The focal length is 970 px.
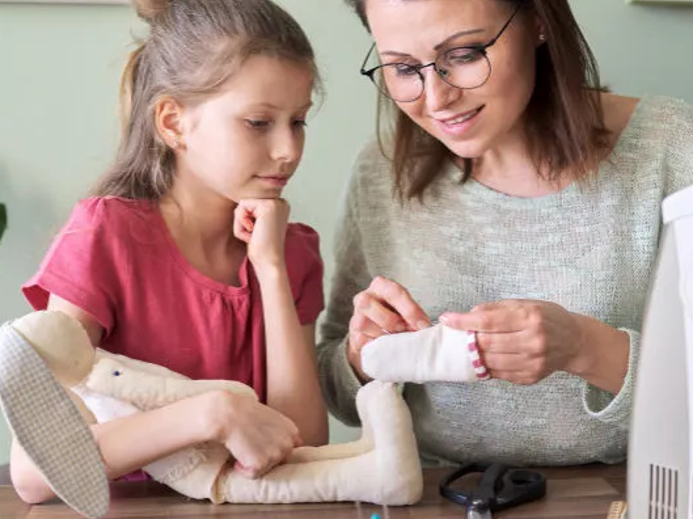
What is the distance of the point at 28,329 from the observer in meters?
0.85

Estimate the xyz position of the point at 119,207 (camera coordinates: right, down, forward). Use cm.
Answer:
(-29, -7, 127)

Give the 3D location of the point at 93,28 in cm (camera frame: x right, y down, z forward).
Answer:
(-44, -40, 168)

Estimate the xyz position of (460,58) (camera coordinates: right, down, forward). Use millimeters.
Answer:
(142, -250, 1196)

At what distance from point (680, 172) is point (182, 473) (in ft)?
2.54

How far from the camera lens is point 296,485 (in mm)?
1009

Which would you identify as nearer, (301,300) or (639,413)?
(639,413)

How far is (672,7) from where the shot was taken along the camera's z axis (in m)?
1.73

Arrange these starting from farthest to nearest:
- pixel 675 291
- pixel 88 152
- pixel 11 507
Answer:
1. pixel 88 152
2. pixel 11 507
3. pixel 675 291

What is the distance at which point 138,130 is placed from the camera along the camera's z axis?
1345mm

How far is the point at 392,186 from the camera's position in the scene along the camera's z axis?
1.44 metres

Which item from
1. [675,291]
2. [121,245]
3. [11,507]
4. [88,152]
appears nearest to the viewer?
[675,291]

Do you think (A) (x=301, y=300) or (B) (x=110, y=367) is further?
(A) (x=301, y=300)

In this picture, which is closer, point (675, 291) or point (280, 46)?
point (675, 291)

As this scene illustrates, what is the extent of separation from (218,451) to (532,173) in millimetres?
622

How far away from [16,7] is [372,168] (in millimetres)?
698

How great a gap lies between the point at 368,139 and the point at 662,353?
0.94 m

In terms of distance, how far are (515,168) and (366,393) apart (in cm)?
50

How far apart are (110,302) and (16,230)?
1.81 feet

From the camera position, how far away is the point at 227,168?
126 cm

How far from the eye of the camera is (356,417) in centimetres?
134

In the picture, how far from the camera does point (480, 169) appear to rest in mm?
1423

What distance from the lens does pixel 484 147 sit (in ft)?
4.21
